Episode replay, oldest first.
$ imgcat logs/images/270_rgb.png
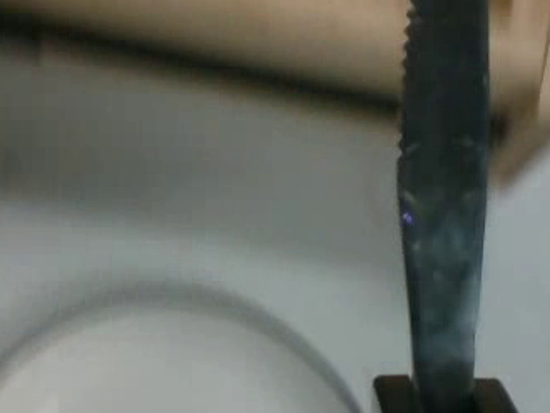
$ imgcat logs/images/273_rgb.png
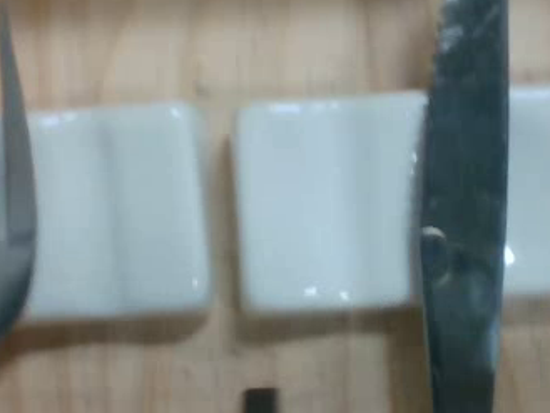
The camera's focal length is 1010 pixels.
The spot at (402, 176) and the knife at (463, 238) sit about 2 cm from each other.
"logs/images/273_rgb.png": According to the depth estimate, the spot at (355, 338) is 23 cm from the camera.
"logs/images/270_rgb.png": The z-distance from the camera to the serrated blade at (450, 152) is 17 cm.
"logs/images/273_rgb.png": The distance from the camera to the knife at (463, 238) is 21 cm.
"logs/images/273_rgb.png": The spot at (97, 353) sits 23 cm from the camera.
